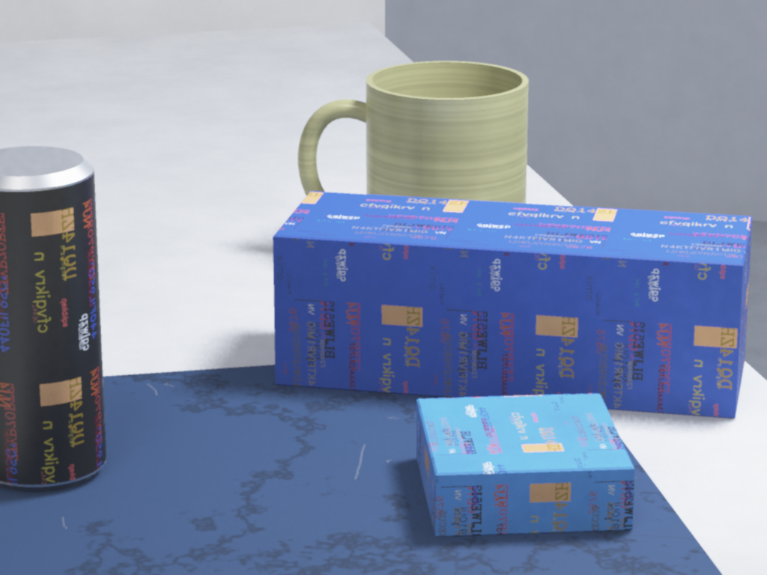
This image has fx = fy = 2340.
distance the can @ (49, 321) to the box @ (523, 465): 196 millimeters
the box @ (523, 465) z distance from camera: 911 millimeters
farther item, the surface at (762, 370) vs the surface at (592, 540): the surface at (762, 370)
the can @ (49, 321) compared to the surface at (172, 324), nearer: the can @ (49, 321)
Euclidean the surface at (592, 540)–the surface at (172, 324): 311 millimeters
